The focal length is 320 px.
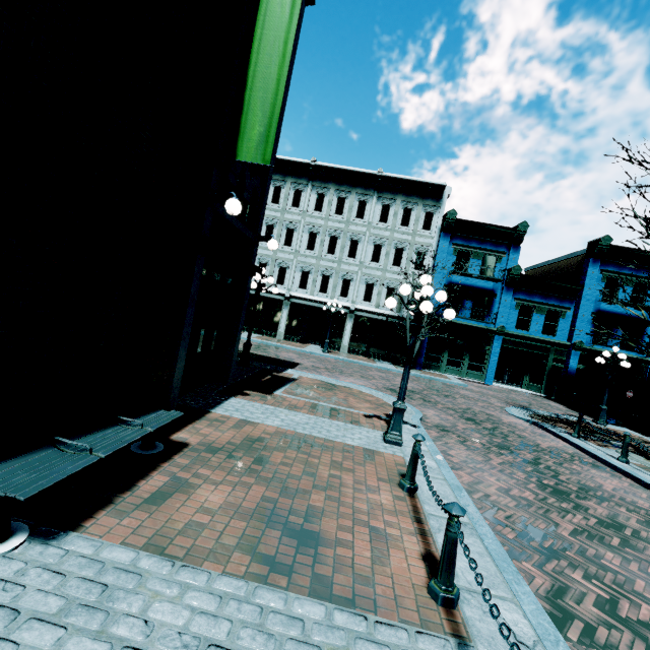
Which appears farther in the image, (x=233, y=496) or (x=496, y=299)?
(x=496, y=299)

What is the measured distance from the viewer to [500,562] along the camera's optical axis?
374cm

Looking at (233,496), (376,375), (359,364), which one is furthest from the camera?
(359,364)

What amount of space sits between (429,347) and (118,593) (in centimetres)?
2307

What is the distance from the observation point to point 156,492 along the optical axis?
3.82 m

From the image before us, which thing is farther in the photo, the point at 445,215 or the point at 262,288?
the point at 445,215

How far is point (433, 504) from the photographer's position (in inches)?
188

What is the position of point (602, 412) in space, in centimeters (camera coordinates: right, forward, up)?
(1287, 1506, -407)

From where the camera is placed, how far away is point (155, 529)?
3234mm

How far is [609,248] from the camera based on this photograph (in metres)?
22.1

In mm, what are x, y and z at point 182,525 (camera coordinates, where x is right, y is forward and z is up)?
(-1474, 3357, -2072)

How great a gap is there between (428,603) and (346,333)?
21.6 meters

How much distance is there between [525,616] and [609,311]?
87.8 feet

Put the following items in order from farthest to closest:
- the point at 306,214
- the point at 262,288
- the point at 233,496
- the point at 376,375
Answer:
the point at 306,214
the point at 376,375
the point at 262,288
the point at 233,496

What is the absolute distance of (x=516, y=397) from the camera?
19906mm

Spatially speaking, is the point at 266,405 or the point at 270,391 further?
the point at 270,391

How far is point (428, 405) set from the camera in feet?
40.4

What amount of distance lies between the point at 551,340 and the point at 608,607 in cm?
2279

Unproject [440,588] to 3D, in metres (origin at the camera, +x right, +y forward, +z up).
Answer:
(1.08, 3.05, -2.47)

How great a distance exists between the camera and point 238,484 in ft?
14.1

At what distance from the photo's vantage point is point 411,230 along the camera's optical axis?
24.1 meters

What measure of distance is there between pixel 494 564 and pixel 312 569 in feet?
7.08

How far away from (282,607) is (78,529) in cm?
204
